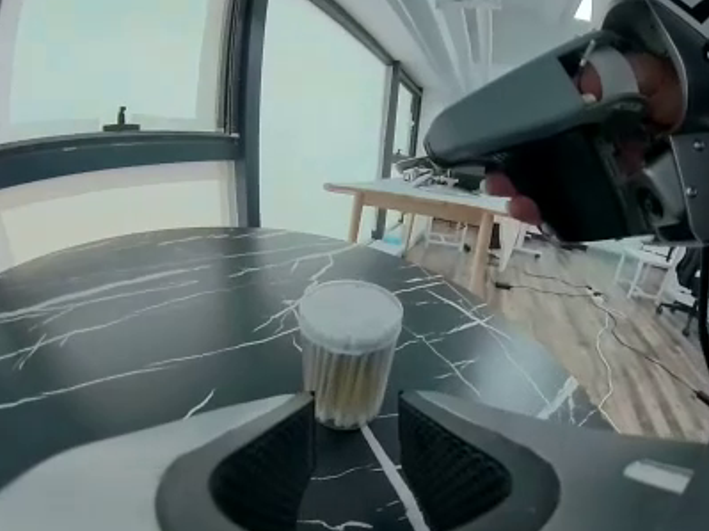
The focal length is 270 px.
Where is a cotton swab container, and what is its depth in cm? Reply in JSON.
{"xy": [349, 318], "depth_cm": 13.1}
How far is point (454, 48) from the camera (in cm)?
206.0
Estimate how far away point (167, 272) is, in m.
0.317
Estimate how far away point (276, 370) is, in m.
0.190
